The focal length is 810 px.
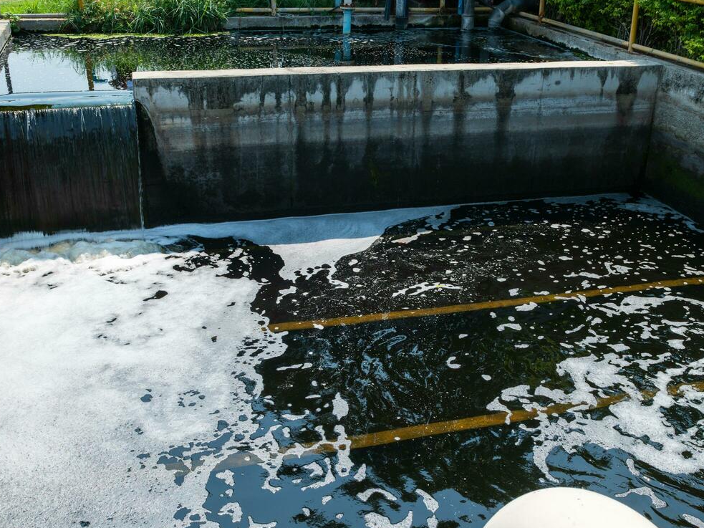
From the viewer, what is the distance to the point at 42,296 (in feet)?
26.9

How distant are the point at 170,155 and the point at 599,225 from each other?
550 centimetres

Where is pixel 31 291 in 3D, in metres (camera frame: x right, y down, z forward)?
(-3.25, 0.28, 8.32)

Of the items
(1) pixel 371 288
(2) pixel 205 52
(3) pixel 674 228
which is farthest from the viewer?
(2) pixel 205 52

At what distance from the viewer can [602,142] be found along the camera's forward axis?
11536 millimetres

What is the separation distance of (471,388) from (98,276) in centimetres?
427

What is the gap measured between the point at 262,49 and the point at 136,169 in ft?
14.6

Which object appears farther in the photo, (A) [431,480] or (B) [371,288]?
(B) [371,288]

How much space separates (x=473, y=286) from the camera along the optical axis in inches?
339

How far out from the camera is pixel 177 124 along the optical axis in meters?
9.81

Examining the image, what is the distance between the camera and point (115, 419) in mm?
6286

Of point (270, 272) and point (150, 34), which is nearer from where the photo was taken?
point (270, 272)

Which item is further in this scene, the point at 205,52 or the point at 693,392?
the point at 205,52

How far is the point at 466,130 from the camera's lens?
428 inches

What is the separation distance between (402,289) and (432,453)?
9.23 ft

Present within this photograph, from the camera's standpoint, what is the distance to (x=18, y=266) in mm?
8923

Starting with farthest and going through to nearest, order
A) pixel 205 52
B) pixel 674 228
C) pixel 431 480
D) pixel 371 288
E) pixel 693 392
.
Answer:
pixel 205 52
pixel 674 228
pixel 371 288
pixel 693 392
pixel 431 480

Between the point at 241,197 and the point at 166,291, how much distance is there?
7.55ft

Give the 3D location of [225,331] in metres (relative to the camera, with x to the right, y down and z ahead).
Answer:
(-1.18, 0.64, 7.64)

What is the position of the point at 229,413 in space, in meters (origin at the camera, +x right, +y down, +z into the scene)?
(-0.97, 1.19, 6.42)

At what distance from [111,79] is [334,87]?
319 cm

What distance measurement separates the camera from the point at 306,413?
646 centimetres

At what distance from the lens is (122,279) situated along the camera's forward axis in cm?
864
